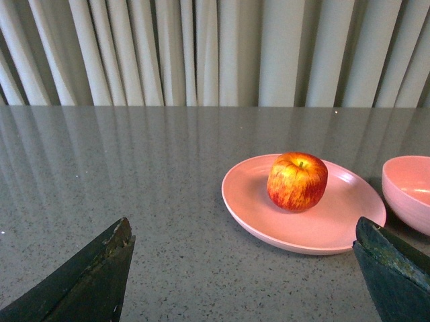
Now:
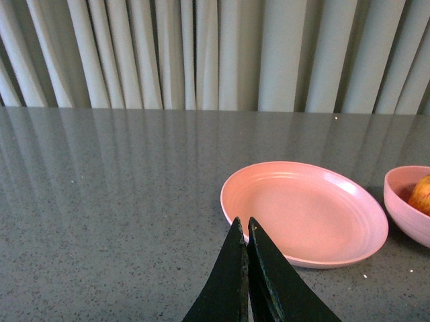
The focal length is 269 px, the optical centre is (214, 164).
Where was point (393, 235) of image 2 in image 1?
[391, 223]
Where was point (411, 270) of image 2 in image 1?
hidden
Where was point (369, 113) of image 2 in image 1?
[369, 106]
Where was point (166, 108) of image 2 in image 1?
[168, 104]
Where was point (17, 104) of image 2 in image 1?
[20, 103]
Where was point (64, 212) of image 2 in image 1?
[70, 205]
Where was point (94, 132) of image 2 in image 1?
[97, 129]
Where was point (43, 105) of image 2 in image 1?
[46, 103]
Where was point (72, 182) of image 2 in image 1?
[77, 176]
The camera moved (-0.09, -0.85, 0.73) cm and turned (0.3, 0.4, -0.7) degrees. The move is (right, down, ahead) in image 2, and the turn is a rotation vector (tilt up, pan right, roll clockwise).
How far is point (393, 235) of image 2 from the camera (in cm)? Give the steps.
Match in image 1: (391, 223)
Lens distortion: small
Corrected for the turn = (391, 223) rotated by (-0.3, -0.4, 0.7) degrees = (388, 226)
Shift in y = 226 - 235 = -9 px, too small to triangulate
Depth ≈ 31.7 cm
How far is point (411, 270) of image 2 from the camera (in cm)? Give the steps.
Match in image 1: hidden, so can't triangulate
Depth ≈ 27.4 cm
